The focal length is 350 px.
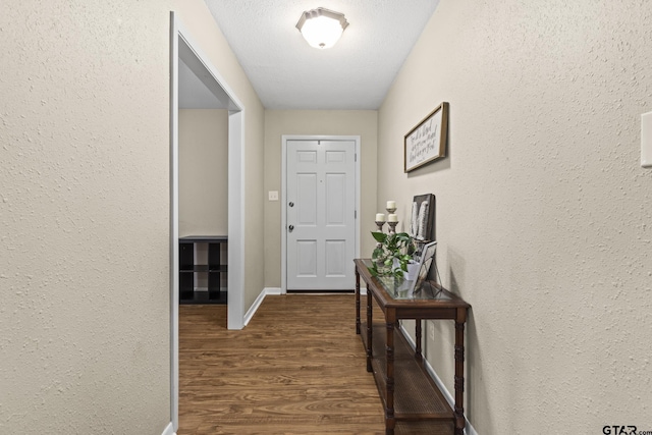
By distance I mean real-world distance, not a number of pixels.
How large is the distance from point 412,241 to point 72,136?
1.76 meters

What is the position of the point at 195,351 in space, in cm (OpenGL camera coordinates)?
(-98, -101, -262)

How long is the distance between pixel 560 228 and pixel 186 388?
6.96ft

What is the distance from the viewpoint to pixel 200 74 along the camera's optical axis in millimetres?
2229

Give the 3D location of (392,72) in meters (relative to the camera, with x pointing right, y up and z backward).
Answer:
(0.60, 1.31, -3.15)

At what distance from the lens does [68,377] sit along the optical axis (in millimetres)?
980

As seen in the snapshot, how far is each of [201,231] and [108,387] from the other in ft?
10.7

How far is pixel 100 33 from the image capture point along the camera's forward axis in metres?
1.10

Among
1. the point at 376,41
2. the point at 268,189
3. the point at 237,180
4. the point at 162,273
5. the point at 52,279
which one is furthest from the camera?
the point at 268,189

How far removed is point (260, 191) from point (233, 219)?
103cm

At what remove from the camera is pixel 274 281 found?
437 centimetres

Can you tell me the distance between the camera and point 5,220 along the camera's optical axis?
2.53 ft

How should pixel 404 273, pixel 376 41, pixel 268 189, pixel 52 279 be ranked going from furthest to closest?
pixel 268 189, pixel 376 41, pixel 404 273, pixel 52 279

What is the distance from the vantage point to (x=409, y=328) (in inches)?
109

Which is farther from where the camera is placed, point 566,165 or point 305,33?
point 305,33

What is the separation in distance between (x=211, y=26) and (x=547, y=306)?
233 cm

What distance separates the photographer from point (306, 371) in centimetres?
231

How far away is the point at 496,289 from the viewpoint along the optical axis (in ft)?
4.54

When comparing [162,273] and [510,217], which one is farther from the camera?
[162,273]

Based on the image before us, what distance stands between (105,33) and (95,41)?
0.07 m

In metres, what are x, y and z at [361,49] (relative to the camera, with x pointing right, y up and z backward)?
(0.27, 1.30, -2.70)

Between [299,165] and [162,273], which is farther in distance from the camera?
[299,165]

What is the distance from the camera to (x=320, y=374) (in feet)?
7.43
